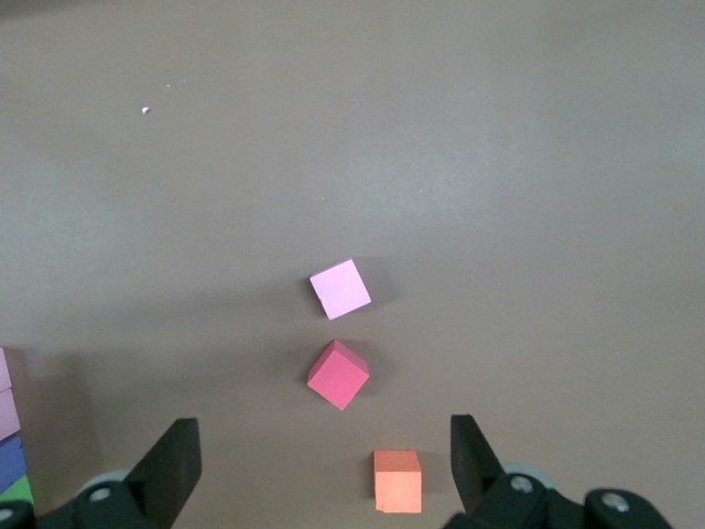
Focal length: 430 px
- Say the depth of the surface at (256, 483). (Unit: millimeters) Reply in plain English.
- The range from the camera to the surface at (256, 483) is 627 millimeters.
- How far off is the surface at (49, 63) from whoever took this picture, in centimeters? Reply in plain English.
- In camera coordinates, the surface at (49, 63) has a depth of 56.9 centimeters.
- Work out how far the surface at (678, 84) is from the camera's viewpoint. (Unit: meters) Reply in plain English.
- The distance between the lens and the surface at (678, 84) is 0.584 meters.
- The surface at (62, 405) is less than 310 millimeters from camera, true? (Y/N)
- N
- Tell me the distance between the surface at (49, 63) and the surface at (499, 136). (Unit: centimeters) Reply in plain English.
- Between the surface at (49, 63) and the surface at (499, 136), the distance is 61.9 centimeters.
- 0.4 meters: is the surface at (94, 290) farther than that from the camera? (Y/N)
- Y
